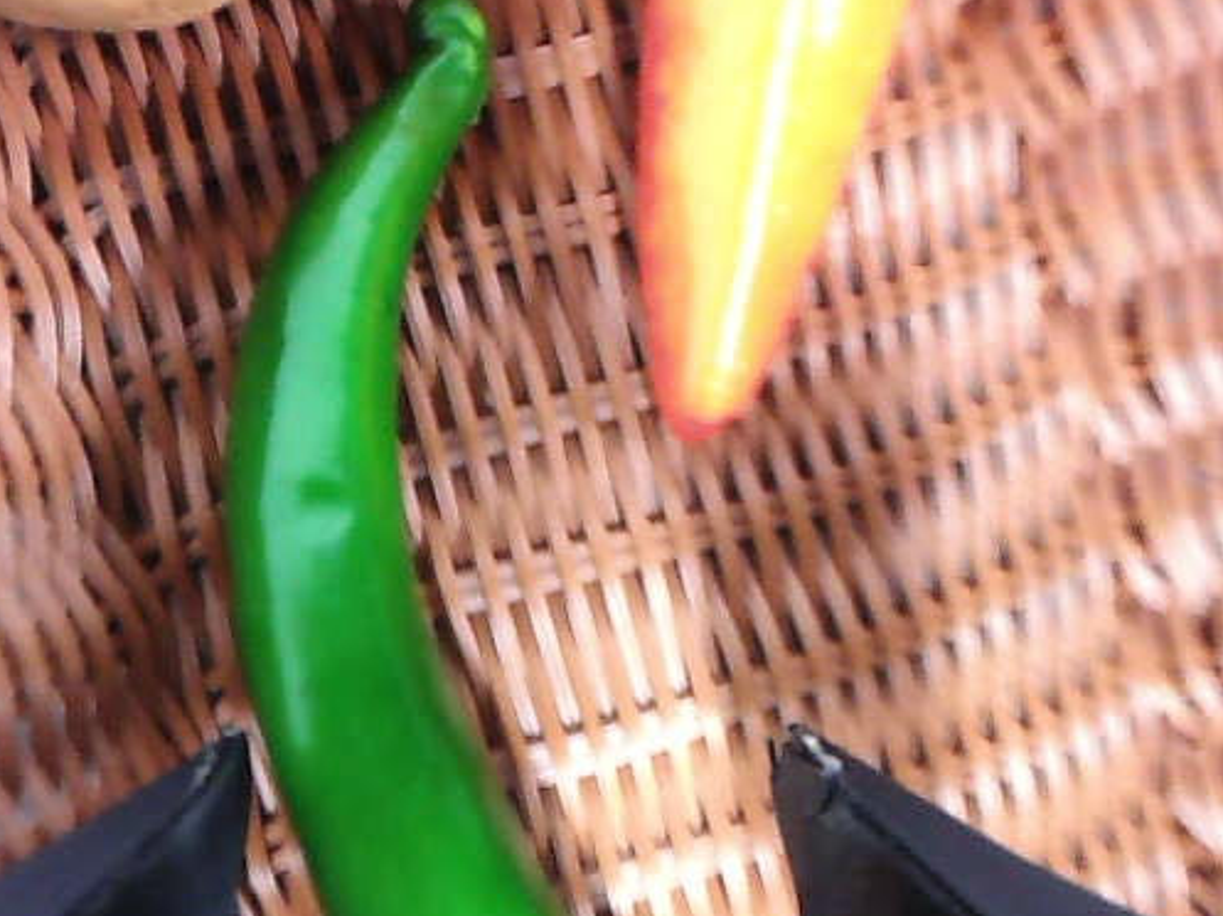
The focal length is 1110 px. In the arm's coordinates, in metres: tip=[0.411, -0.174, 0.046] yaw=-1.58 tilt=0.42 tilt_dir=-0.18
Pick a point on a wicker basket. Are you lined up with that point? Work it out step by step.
Wicker basket: pixel (987, 441)
Going straight down, the gripper lands at: (512, 762)
Offset right in the image ~ 0.073 m
Offset up in the image ~ 0.044 m
Image right, in the arm's axes = (cos(yaw), sin(yaw)) = (cos(-1.58), sin(-1.58)) = (-0.009, -1.000)
Image up, in the arm's axes = (-sin(yaw), cos(yaw)) = (1.000, -0.009)
Move = offset right * image right + offset up * image up = 0.073 * (-0.009, -1.000) + 0.044 * (1.000, -0.009) = (0.043, -0.073) m
New position = tip + move = (0.411, -0.174) + (0.043, -0.073) = (0.454, -0.247) m
Distance to move = sqrt(0.043**2 + (-0.073)**2) = 0.085 m
Lined up (within 0.02 m)? 0.085 >= 0.02, so no
